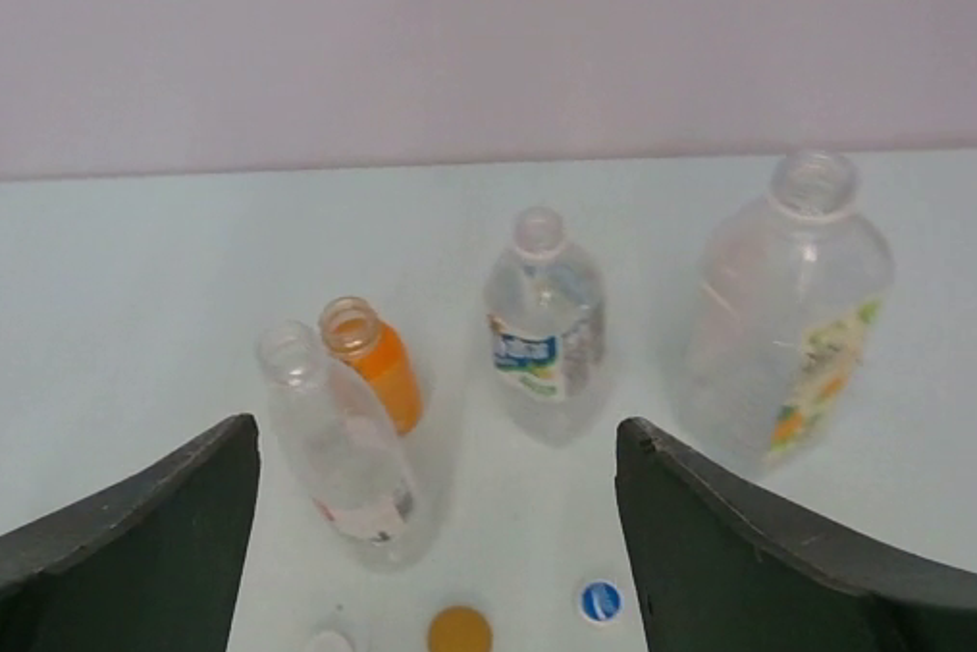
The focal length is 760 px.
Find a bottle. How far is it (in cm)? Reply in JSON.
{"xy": [798, 271], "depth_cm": 37.8}
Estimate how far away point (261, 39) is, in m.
0.692
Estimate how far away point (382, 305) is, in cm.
65.8
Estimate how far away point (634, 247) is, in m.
0.651
